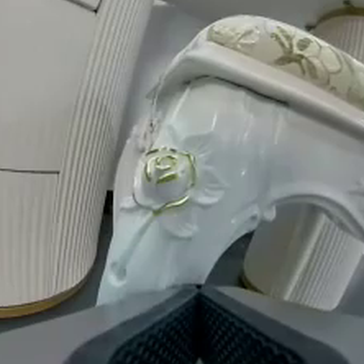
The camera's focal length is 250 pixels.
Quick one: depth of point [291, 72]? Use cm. 10.7 cm.
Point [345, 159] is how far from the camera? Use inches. 5.0 in.
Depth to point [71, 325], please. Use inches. 3.1 in.
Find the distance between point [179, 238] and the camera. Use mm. 107 mm.
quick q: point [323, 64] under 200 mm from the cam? Yes.
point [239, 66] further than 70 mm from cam Yes.
